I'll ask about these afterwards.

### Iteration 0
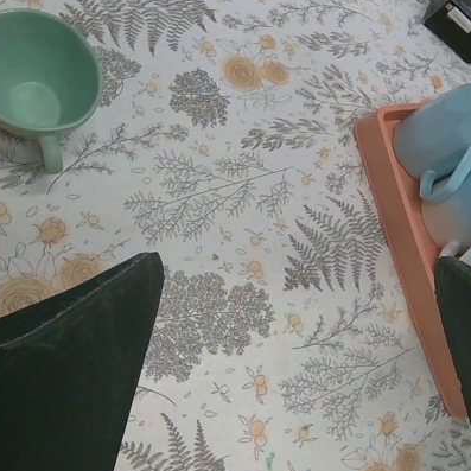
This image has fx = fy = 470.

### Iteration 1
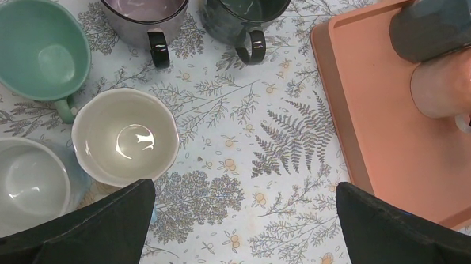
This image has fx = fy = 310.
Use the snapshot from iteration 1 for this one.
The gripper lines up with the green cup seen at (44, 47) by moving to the left.
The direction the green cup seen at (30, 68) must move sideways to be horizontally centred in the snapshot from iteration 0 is right.
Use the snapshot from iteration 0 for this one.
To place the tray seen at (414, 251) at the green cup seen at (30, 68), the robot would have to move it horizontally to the left in the image.
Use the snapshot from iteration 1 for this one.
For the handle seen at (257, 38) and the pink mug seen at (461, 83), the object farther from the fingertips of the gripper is the pink mug.
